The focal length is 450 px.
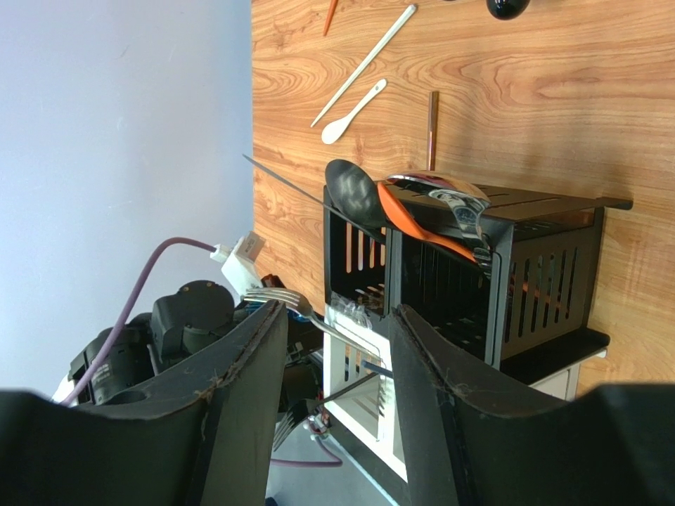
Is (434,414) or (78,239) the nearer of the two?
(434,414)

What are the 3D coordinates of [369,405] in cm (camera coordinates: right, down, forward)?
(2.9, 13.7, 40.6)

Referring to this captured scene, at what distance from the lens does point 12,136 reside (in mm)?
683

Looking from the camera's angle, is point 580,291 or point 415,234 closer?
point 415,234

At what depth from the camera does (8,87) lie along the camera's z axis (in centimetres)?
66.5

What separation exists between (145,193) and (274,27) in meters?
0.36

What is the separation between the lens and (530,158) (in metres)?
0.36

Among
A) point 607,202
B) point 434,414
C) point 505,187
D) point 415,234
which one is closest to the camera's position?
point 434,414

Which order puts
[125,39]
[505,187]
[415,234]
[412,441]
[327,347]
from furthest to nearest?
[125,39], [327,347], [505,187], [415,234], [412,441]

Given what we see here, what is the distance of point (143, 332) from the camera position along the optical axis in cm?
45.6

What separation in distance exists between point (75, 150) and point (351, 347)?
1.970ft

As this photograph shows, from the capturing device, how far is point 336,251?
15.56 inches

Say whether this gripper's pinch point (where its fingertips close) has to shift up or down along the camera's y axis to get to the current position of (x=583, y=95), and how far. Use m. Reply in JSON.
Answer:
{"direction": "up", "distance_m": 0.130}

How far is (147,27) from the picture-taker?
73.7cm

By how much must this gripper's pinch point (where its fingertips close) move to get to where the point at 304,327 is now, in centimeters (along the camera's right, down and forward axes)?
(-3.7, 7.0, 38.3)

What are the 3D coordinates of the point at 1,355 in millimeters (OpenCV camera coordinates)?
(-565, 172, 755)

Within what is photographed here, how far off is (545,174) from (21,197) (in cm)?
75.3

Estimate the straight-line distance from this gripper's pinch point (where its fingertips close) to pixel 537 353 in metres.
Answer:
0.21

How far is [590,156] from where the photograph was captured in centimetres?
32.5

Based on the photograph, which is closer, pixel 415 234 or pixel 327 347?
pixel 415 234

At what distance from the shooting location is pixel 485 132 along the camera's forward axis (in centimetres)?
39.8

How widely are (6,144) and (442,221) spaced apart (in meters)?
0.71

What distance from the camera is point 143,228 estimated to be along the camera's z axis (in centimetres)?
82.2

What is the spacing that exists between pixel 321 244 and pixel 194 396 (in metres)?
0.59

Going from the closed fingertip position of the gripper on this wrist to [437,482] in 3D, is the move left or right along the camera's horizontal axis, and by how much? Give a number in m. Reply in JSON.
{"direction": "right", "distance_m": 0.017}

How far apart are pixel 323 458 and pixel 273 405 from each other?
0.67 meters

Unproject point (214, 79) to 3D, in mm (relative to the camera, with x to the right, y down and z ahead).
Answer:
(-220, -314, 813)
